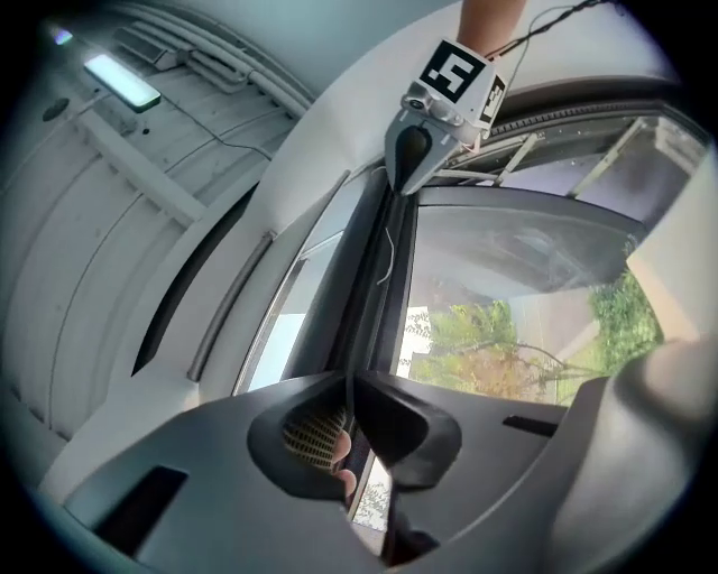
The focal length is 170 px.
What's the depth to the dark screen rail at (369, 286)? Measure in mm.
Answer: Approximately 206 millimetres.
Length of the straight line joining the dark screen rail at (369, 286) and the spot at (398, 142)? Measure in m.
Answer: Approximately 0.199 metres.
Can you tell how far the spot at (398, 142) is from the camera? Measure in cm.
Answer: Approximately 18.5 centimetres.
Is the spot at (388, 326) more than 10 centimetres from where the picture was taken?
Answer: Yes.
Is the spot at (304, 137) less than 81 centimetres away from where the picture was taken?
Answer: Yes.
